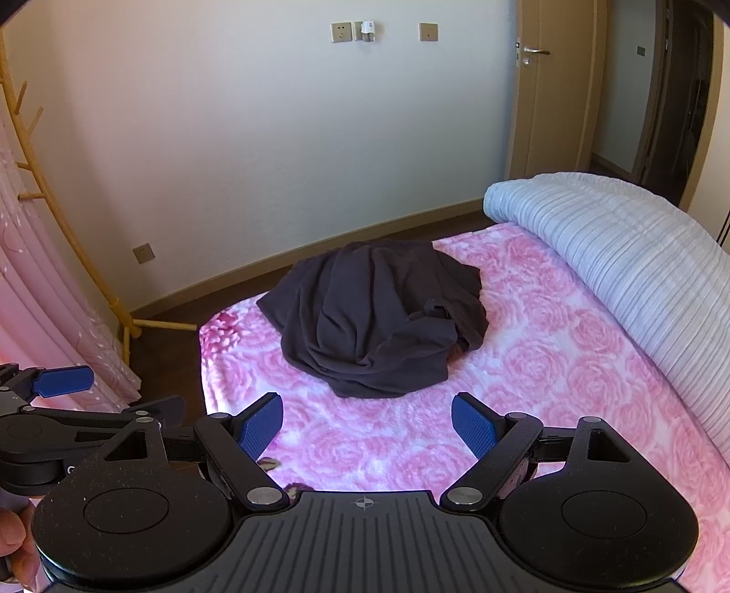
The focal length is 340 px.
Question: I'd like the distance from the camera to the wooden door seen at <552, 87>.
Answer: I'd say 121.3 centimetres.

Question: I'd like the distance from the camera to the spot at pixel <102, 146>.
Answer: I'd say 78.1 centimetres.

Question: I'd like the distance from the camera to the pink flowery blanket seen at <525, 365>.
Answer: I'd say 53.1 centimetres.

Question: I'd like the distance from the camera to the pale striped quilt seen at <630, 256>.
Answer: I'd say 54.9 centimetres.

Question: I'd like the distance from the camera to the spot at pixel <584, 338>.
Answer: I'd say 54.6 centimetres.

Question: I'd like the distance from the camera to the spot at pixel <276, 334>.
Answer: I'd say 59.6 centimetres.

